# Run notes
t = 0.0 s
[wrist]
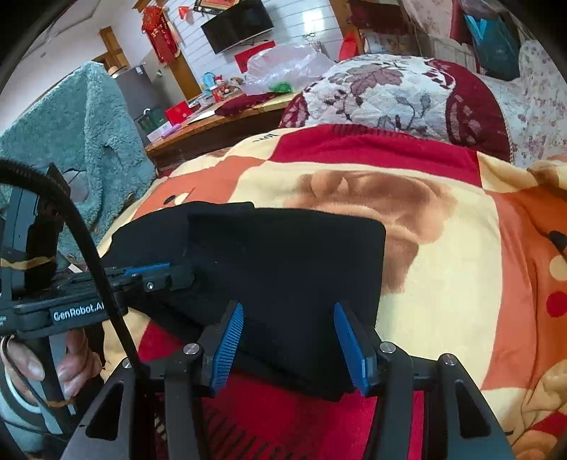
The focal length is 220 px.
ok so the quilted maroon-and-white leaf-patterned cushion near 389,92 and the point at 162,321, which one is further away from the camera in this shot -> the quilted maroon-and-white leaf-patterned cushion near 389,92
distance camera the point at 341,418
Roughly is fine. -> 10 centimeters
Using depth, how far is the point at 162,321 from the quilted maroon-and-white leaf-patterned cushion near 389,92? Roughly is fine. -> 50 centimeters
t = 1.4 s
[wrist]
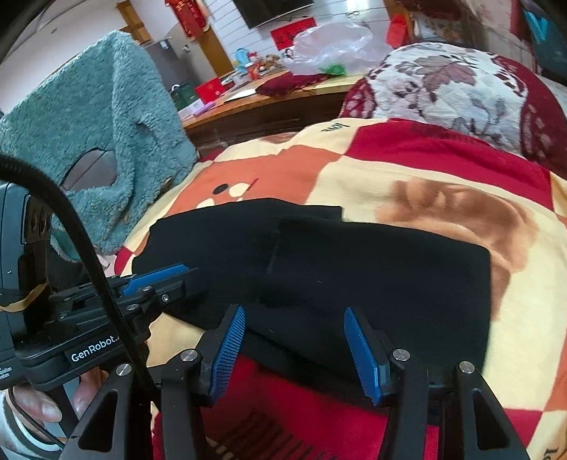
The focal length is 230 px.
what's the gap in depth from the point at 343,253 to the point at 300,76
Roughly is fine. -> 54 centimeters
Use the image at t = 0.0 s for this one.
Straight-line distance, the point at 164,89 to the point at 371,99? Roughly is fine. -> 302 centimeters
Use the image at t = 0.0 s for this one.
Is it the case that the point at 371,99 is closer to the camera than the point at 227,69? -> yes
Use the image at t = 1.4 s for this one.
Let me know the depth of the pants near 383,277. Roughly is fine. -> 14 centimeters
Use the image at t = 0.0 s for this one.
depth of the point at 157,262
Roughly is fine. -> 21 centimeters
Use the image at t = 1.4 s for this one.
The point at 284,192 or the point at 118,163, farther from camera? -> the point at 118,163
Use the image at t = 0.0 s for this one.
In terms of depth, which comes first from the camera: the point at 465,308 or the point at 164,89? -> the point at 465,308
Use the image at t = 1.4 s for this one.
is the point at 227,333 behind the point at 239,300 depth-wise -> no
